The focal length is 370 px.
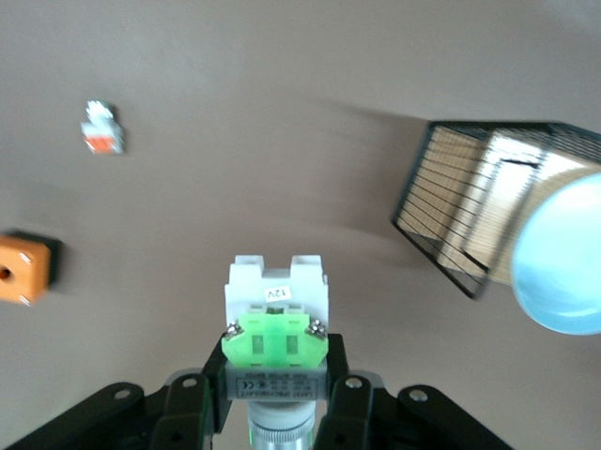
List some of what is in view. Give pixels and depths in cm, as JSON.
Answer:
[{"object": "plate", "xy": [563, 272], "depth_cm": 39.8}, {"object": "orange box", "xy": [23, 267], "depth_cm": 48.4}, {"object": "green connector", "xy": [277, 314], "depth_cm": 13.0}]

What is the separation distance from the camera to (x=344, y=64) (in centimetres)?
48.4

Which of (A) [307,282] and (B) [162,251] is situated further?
(B) [162,251]

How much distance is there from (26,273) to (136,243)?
141 millimetres

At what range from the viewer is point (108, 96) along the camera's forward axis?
0.48 meters

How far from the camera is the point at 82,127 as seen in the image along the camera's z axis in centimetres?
49.5

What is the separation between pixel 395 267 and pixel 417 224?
83mm

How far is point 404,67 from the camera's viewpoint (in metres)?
0.49

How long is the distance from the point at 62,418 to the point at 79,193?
506 millimetres

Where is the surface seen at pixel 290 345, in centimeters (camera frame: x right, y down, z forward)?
(-0.5, 4.2, 13.1)

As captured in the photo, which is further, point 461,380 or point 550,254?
point 461,380

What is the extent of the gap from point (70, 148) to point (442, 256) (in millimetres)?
509

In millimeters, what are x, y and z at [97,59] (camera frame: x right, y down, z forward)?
(-270, -222, 472)

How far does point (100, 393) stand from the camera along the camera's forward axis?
4.35 inches

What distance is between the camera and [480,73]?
1.616 ft

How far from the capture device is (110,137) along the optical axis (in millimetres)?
474

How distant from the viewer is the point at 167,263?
0.56 metres

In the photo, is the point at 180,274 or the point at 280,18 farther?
the point at 180,274
